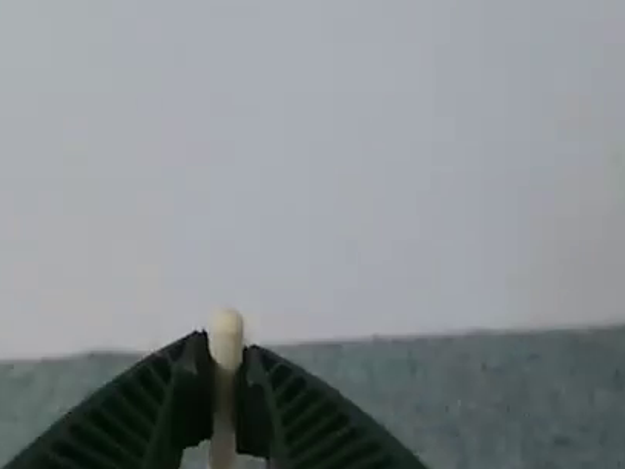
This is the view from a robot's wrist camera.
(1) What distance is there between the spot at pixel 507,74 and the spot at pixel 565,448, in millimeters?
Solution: 217 mm
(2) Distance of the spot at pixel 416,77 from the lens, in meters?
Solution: 0.399 m
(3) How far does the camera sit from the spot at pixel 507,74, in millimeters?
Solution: 394 mm
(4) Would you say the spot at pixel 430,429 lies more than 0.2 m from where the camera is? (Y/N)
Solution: Y
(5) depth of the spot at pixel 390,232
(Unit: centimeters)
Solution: 47.0 cm
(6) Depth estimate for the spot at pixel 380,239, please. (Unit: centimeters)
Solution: 47.4 cm
